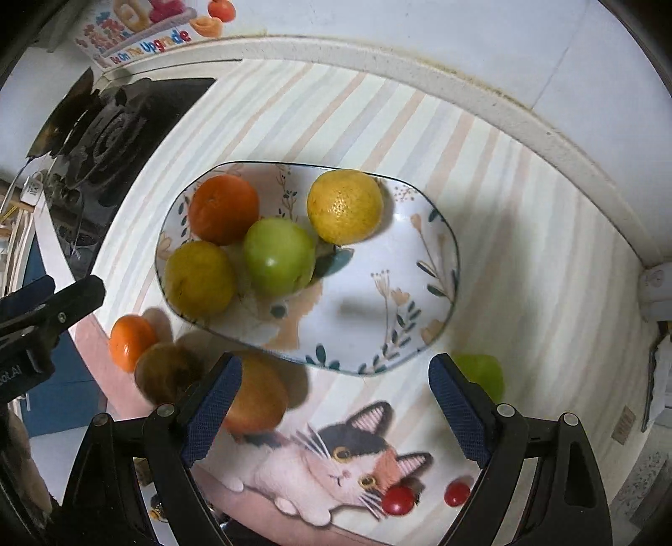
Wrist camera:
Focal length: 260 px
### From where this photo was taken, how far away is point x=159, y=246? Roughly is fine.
roughly 220 millimeters

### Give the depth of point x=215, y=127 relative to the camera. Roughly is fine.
roughly 272 millimeters

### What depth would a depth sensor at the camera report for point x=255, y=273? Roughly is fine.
roughly 184 millimeters

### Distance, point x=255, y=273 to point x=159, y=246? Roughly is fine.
roughly 129 millimeters

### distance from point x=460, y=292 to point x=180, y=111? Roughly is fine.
roughly 464 millimeters

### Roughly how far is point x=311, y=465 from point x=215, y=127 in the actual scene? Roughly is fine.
roughly 409 millimeters

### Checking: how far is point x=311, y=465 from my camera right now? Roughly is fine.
roughly 200 millimeters

